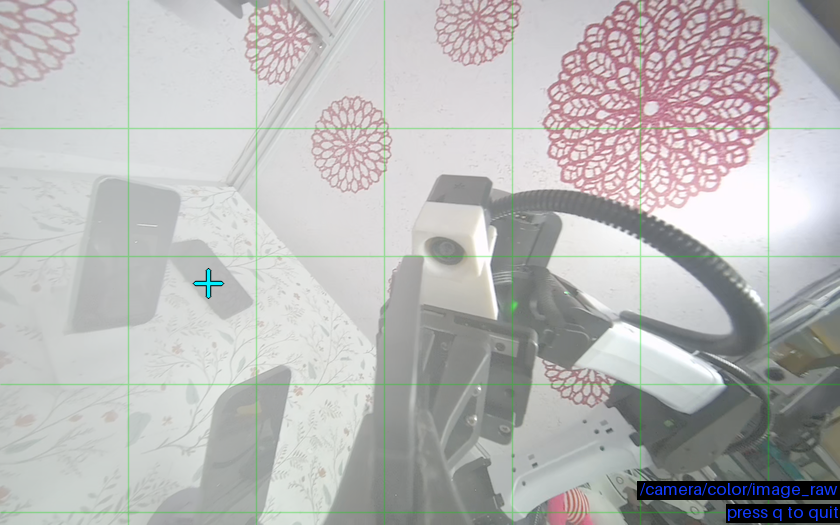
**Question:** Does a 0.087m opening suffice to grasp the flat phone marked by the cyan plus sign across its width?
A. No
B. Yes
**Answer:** B

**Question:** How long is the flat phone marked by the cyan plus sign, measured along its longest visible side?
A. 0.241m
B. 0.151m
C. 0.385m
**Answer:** B

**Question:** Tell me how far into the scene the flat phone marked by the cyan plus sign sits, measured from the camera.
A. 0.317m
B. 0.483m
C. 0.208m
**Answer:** B

